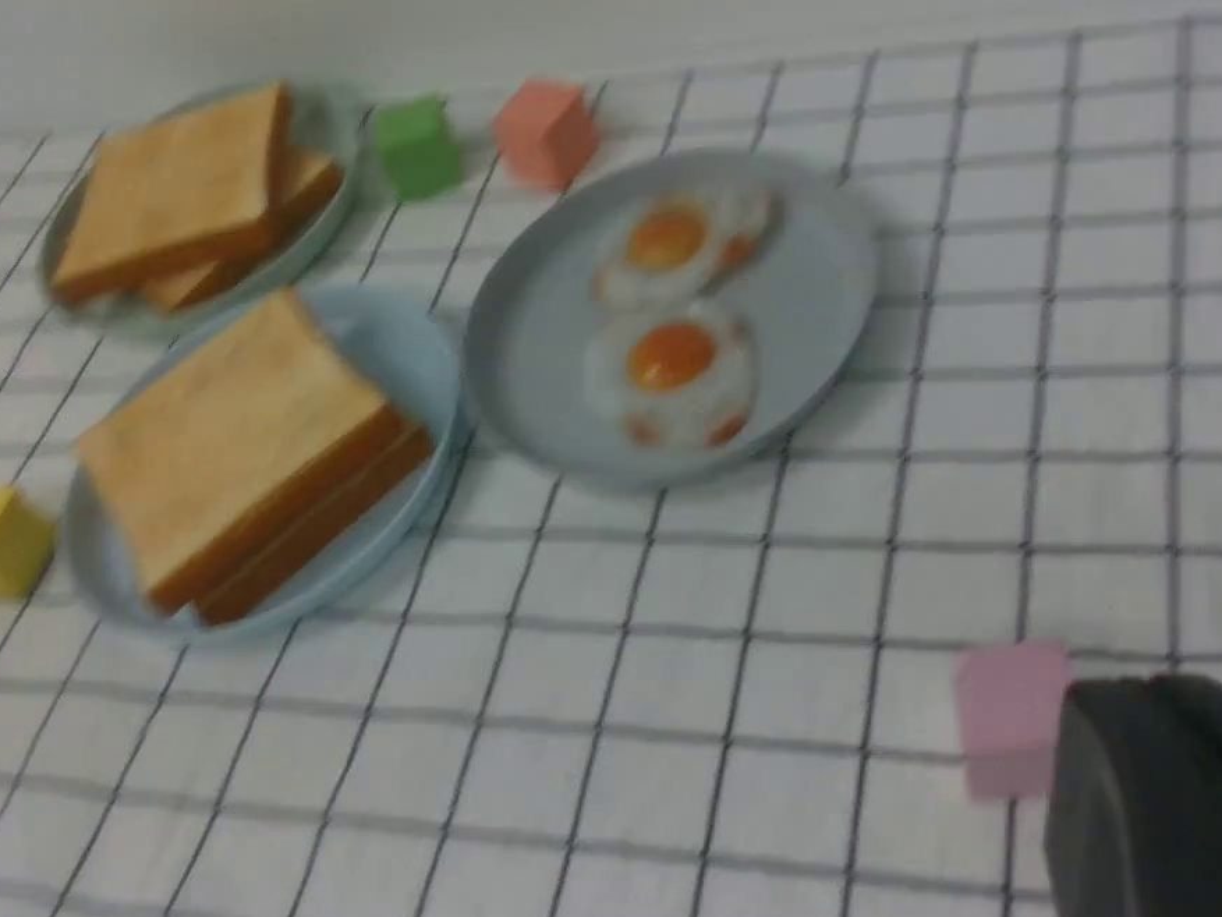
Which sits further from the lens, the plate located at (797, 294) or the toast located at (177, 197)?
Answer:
The toast lies farther out.
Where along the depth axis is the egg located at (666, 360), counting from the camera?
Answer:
That's 54 centimeters.
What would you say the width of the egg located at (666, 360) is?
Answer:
About 8 centimeters across.
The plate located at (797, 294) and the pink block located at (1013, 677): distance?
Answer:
Around 23 centimeters.
